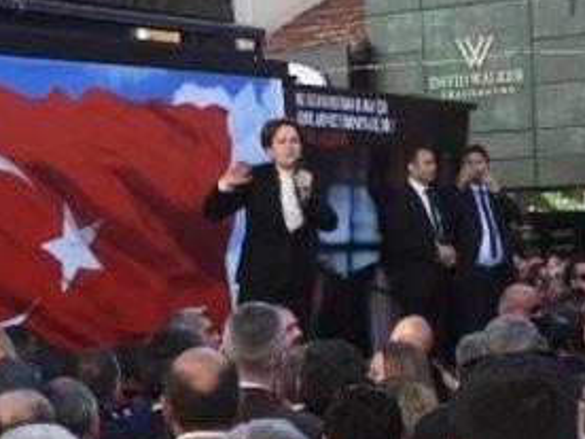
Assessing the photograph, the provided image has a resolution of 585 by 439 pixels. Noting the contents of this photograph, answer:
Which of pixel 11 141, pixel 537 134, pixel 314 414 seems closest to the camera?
pixel 314 414

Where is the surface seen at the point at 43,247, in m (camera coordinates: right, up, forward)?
(-1.38, -0.15, 8.94)

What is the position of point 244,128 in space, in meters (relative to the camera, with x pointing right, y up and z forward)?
(-0.30, 0.58, 10.29)

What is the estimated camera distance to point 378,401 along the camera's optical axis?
4.07 m

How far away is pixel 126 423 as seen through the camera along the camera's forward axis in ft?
18.9

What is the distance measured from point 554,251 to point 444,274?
13.9 m

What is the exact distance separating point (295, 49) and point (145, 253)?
16.5m

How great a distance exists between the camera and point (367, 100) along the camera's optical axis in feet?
37.5

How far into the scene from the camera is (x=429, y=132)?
12.1m

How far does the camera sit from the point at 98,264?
9284mm

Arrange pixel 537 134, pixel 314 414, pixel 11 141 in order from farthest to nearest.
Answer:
pixel 537 134 → pixel 11 141 → pixel 314 414

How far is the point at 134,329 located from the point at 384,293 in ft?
5.88

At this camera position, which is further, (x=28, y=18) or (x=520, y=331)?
(x=28, y=18)

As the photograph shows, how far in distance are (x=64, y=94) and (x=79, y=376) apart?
3229mm

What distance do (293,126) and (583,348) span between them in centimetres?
205

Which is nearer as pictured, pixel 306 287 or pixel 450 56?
pixel 306 287

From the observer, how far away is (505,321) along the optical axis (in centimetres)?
613

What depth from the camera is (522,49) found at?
23.7 metres

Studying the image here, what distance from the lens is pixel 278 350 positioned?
551 centimetres

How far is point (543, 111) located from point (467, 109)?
1122 centimetres

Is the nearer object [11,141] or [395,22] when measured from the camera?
[11,141]

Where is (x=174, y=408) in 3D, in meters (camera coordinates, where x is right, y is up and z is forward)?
(-0.34, -0.55, 4.70)

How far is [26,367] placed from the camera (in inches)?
223
